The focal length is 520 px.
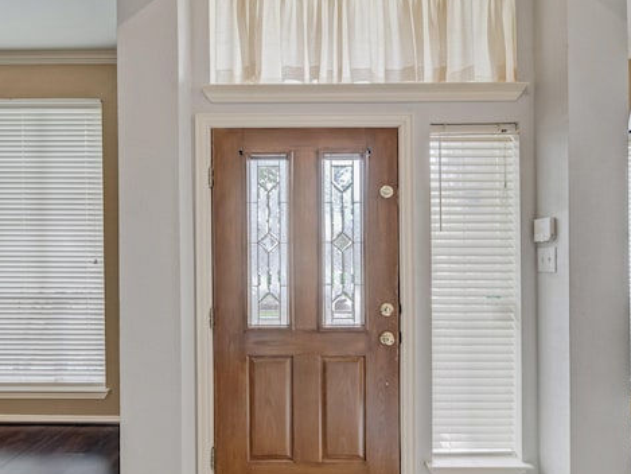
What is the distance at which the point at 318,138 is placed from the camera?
2758mm

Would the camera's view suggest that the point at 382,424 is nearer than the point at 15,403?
Yes

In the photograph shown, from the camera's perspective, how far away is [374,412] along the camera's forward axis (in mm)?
2711

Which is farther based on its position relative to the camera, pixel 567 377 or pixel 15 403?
pixel 15 403

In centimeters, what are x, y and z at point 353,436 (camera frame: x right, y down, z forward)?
(20, 105, 271)

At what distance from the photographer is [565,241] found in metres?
2.40

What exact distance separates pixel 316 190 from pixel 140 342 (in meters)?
1.15

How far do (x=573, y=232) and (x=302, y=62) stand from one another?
1.60 metres

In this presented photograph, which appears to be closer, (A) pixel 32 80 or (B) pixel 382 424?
(B) pixel 382 424

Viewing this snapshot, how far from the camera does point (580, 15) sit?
2.42m

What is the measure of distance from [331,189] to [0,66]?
3.00 m

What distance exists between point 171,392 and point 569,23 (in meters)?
2.47

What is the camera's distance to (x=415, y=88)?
8.90 ft

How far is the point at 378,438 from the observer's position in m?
2.70

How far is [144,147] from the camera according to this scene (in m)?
2.38

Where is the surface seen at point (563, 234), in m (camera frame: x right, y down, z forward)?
(1.14, -0.01, 2.42)

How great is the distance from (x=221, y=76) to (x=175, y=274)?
1.11 m

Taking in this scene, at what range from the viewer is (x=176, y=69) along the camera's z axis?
2.40m

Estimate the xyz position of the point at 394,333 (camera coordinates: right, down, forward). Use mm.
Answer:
(415, 504, 2719)

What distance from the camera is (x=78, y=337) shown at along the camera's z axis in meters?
3.98

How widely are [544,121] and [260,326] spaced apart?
1.78 meters
